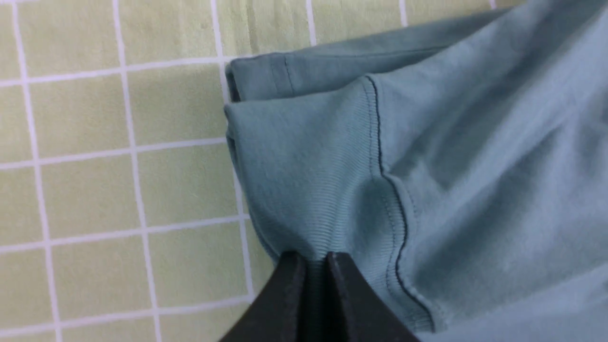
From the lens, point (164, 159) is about 21.2 cm away.
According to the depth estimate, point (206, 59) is 21.4 cm from the camera.
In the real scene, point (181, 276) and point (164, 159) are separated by 5.8 cm, point to point.
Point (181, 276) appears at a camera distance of 21.0 cm.
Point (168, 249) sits 21.0 cm from the camera.
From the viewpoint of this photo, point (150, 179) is 21.1 cm away.
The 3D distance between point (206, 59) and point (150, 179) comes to 6.5 cm.
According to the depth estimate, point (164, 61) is 21.3 cm from the camera.
